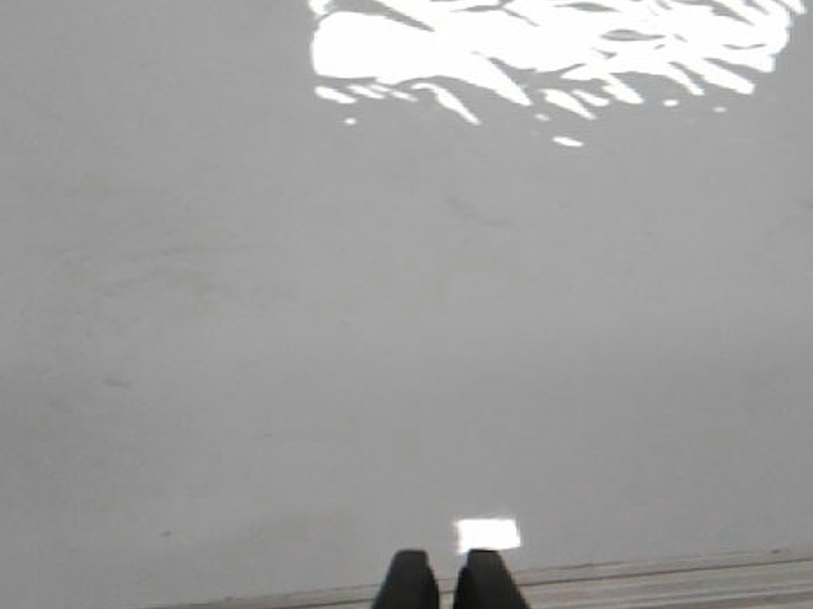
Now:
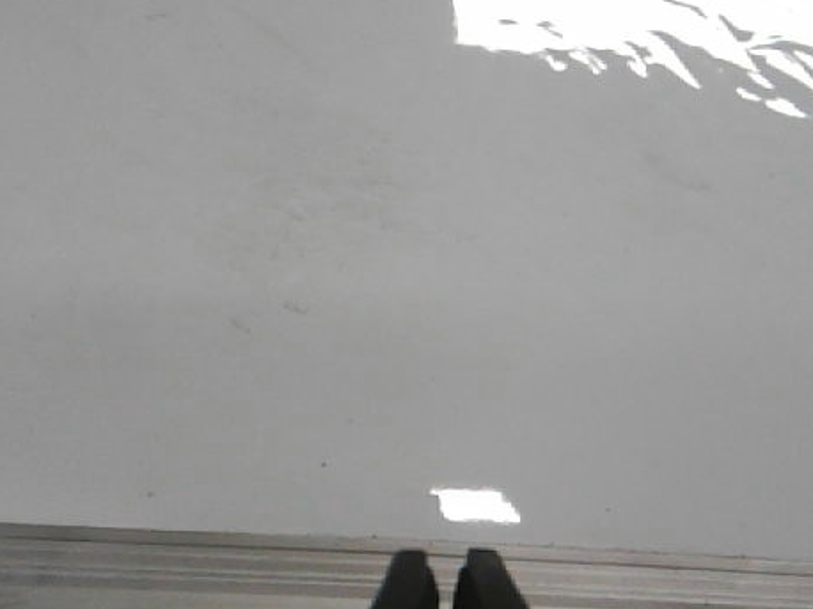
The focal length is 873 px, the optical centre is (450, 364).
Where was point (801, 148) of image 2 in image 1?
[589, 173]
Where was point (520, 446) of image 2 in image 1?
[363, 489]
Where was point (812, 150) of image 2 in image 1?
[599, 174]
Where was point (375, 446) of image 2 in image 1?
[215, 511]
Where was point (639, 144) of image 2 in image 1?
[440, 186]
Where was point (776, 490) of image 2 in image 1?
[612, 496]
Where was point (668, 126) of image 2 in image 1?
[464, 167]
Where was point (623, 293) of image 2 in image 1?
[444, 328]
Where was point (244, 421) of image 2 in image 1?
[73, 506]
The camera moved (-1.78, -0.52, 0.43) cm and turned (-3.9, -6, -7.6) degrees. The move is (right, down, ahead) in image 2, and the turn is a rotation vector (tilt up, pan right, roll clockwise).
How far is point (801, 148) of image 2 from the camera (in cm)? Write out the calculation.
In image 1: (589, 173)
Lens distortion: small
With the camera's turn undone = (589, 173) rotated by (3.9, 6, 7.6) degrees = (717, 132)
Parallax in x = 717 - 801 = -84 px
Pixels from centre = 717 - 450 = 267 px
Depth = (focal length × move right - pixels from centre × move ahead) / parallax = (873 × (-1.78) - 267 × 0.43) / (-84) = (-1553.94 - 114.81) / (-84) = -1668.75 / (-84) = 19.9 cm
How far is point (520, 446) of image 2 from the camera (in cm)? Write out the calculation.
In image 1: (363, 489)
Lens distortion: small
With the camera's turn undone = (363, 489) rotated by (3.9, 6, 7.6) degrees = (443, 422)
Parallax in x = 443 - 520 = -77 px
Pixels from centre = 443 - 450 = -7 px
Depth = (focal length × move right - pixels from centre × move ahead) / parallax = (873 × (-1.78) - (-7) × 0.43) / (-77) = (-1553.94 - (-3.01)) / (-77) = -1550.93 / (-77) = 20.1 cm
